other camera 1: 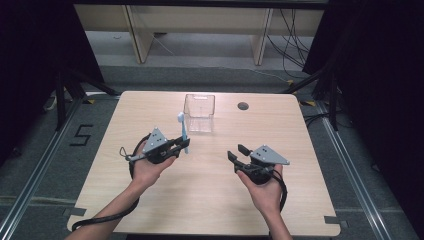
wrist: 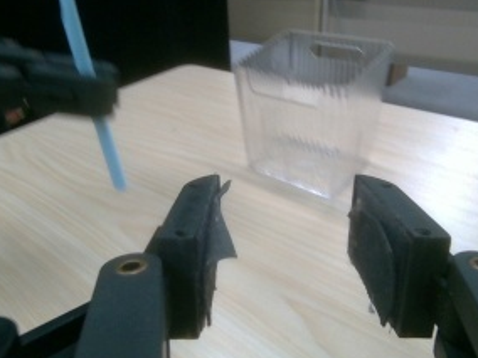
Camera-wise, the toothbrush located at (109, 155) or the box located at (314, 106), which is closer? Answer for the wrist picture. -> the toothbrush
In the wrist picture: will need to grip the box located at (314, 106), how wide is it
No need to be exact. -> 0.13 meters
